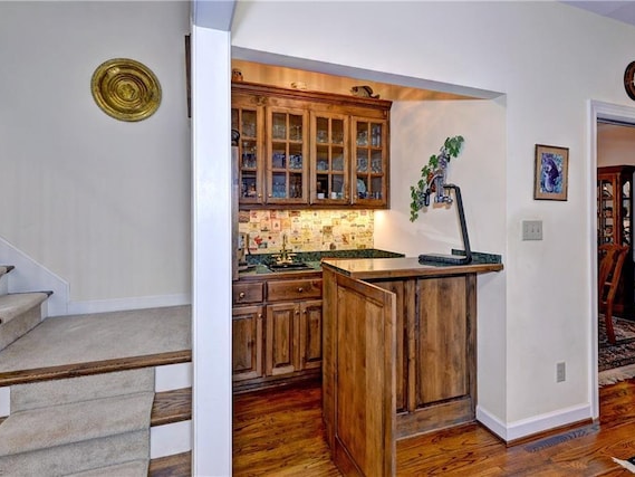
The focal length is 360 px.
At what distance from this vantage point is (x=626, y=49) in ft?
8.48

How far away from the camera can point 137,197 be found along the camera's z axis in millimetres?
3036

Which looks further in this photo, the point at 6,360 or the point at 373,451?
the point at 6,360

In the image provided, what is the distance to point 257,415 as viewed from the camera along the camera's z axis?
254 cm

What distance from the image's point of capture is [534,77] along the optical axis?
2282 mm

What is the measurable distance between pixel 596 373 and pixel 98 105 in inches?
166

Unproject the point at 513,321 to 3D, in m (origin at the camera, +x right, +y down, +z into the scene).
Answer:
(1.23, 0.52, 2.24)

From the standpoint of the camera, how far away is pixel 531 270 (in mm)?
2295

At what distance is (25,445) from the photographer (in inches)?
63.6

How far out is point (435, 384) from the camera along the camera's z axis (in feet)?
7.70

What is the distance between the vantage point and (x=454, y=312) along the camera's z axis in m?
2.40

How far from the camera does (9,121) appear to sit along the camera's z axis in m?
2.72

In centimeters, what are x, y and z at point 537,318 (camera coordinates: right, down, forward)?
(142, 52, 232)

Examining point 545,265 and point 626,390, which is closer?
point 545,265

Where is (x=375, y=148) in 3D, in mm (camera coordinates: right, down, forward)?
(564, -877, 3486)

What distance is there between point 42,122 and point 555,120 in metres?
3.70

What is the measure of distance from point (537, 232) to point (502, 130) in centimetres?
69

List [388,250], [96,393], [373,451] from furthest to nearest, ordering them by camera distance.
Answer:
[388,250]
[96,393]
[373,451]

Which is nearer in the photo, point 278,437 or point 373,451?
point 373,451

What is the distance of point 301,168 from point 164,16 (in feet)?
5.56

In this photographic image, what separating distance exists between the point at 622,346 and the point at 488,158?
2.96 m

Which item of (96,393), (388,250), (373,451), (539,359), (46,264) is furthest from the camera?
(388,250)

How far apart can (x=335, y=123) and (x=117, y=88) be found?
1.85m
